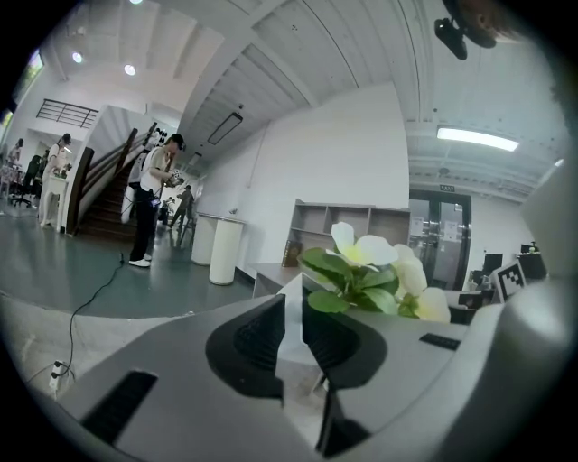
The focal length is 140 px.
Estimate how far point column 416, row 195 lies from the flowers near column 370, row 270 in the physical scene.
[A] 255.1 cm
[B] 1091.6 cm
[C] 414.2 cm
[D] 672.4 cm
A
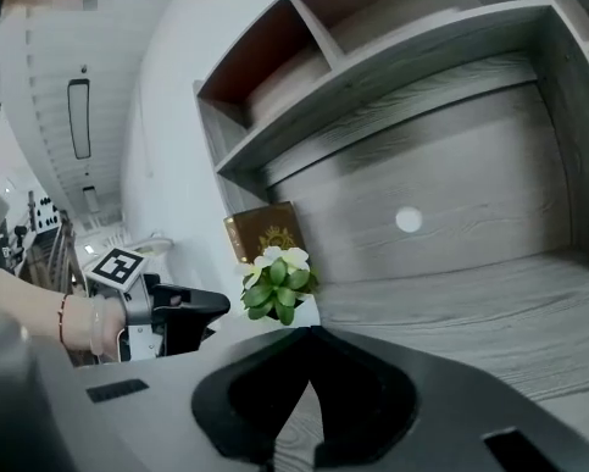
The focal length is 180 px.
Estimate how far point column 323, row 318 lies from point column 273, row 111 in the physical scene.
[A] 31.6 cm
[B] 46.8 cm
B
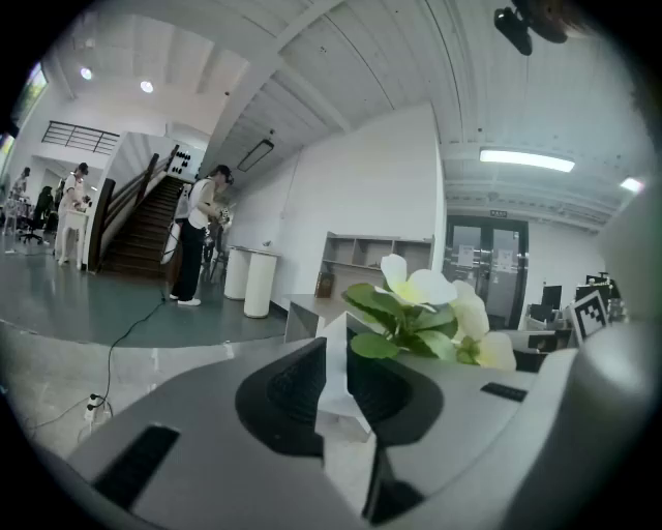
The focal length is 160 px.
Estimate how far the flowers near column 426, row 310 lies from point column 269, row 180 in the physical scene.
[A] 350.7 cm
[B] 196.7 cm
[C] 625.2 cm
A
